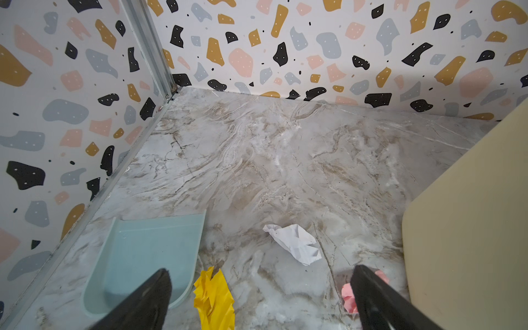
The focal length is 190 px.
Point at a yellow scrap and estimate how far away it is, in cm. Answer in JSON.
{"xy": [214, 297], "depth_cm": 21.4}
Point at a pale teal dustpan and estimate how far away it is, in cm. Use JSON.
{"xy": [148, 257], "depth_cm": 24.4}
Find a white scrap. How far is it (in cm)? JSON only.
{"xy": [294, 242], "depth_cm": 24.3}
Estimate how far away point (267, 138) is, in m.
0.37
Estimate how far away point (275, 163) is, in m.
0.33
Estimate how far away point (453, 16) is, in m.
0.32
